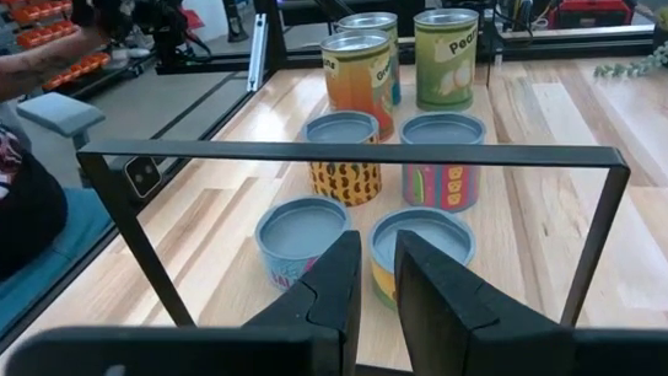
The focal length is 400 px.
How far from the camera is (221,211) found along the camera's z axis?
0.433 metres

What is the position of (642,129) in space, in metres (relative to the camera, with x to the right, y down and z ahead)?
(0.366, -0.069, 0.463)

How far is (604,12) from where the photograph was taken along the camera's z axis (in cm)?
298.7

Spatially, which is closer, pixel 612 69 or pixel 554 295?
pixel 554 295

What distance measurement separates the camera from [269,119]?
61.3 centimetres

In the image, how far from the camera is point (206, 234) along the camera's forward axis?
1.325 feet

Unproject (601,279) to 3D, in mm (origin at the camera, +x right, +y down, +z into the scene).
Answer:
(203, 70, 300)

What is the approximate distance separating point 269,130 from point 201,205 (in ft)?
0.579

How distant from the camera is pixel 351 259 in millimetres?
86

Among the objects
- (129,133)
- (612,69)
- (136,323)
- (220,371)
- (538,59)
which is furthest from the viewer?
(129,133)

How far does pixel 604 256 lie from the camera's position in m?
0.318

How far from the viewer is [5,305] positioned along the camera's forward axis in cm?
50.9

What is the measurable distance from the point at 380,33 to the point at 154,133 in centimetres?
266.6

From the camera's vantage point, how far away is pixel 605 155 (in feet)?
0.387

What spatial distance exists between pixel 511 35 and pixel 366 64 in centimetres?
49.6

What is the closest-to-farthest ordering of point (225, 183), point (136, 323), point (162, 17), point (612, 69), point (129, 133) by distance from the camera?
point (136, 323), point (225, 183), point (612, 69), point (162, 17), point (129, 133)

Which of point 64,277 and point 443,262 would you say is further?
point 64,277

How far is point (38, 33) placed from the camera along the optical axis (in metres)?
2.846

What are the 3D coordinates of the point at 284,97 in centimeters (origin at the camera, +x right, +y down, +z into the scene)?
(-8.5, -15.4, 68.4)

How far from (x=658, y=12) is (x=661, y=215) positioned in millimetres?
432

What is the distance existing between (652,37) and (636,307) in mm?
545

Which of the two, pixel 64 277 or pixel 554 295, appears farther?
pixel 64 277

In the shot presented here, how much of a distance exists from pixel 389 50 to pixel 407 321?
1.137ft
